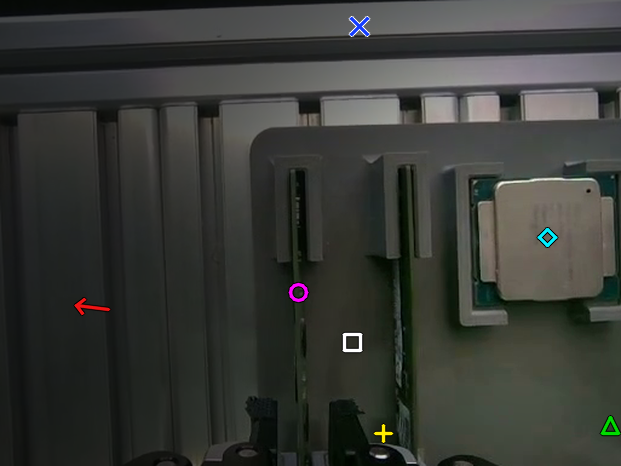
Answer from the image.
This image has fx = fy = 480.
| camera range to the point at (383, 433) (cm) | 18.0 |
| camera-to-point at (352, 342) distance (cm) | 18.0 |
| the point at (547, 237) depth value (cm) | 17.2 |
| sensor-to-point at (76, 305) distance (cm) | 18.0 |
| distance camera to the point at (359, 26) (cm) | 19.0 |
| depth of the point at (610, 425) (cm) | 18.9 |
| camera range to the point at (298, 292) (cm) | 16.1 |
